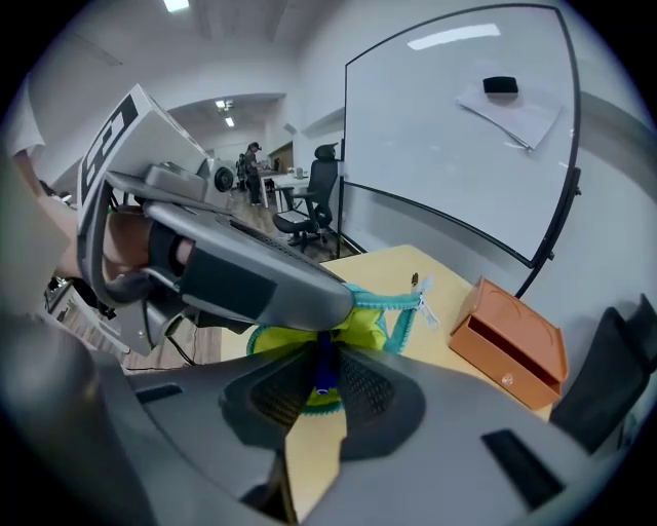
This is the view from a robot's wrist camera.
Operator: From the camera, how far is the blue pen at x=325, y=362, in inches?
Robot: Approximately 3.3 inches
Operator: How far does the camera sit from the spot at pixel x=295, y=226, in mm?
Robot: Approximately 1364 millimeters
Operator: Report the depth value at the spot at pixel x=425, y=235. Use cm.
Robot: Approximately 90.1 centimeters
